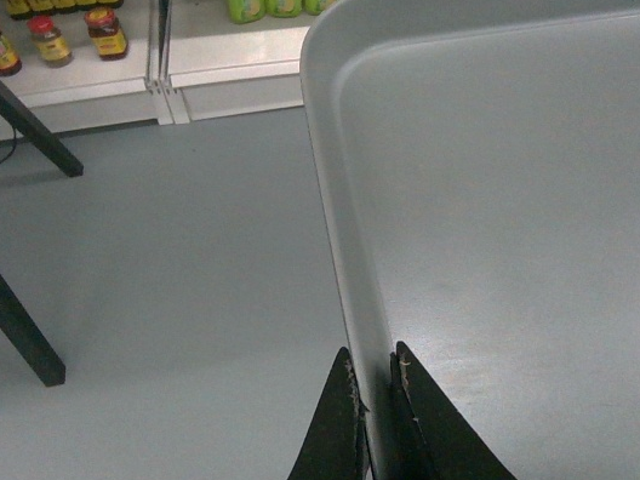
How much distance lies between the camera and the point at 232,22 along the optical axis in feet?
4.374

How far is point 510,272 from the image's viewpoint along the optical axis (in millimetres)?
113

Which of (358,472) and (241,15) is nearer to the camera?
(358,472)

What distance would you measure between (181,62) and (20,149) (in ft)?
1.681

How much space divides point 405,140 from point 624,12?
0.089 m

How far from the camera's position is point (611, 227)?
0.118m

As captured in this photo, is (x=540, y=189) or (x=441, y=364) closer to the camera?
(x=441, y=364)

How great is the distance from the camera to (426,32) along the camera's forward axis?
5.91 inches

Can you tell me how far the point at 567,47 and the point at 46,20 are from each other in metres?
1.326

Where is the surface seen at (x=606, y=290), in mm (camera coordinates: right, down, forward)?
(65, 11, 109)

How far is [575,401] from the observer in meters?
0.097

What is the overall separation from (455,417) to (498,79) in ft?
0.351

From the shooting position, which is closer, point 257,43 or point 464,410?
point 464,410

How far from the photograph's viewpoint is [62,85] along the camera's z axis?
1202mm

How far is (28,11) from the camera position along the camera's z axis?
4.473ft

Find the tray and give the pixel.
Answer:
(537,194)

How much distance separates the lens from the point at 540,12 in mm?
150

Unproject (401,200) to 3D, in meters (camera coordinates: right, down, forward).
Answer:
(0.021, -0.010, 0.124)
